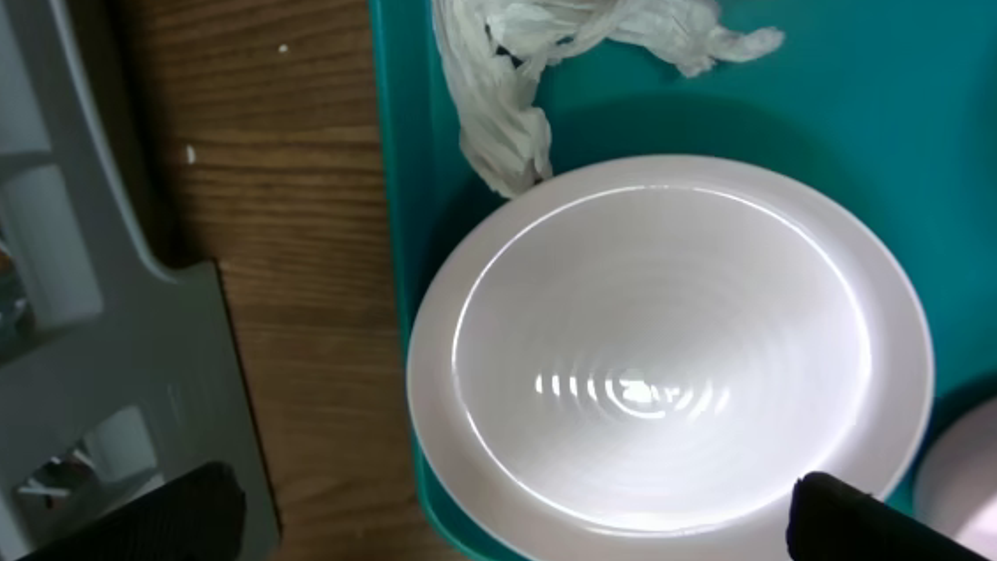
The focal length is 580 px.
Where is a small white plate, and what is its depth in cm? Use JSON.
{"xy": [671, 355], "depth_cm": 22.2}
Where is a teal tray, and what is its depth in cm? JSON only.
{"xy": [888, 112], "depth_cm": 18.2}
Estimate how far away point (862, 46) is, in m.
0.18
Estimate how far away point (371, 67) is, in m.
0.20
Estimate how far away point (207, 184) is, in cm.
22.7
